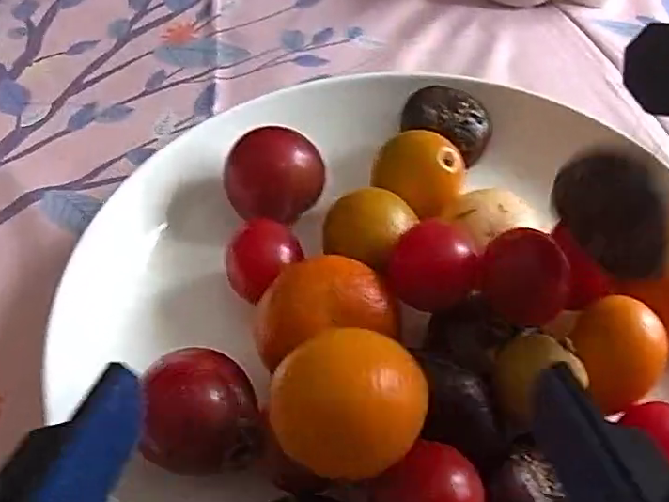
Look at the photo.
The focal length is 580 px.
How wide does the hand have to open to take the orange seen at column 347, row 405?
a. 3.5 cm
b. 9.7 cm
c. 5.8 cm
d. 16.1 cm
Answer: a
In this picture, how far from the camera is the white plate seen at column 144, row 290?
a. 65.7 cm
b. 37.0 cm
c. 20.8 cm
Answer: c
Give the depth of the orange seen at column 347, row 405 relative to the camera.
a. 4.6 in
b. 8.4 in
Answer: a
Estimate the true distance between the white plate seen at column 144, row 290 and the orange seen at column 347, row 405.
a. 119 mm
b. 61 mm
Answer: a
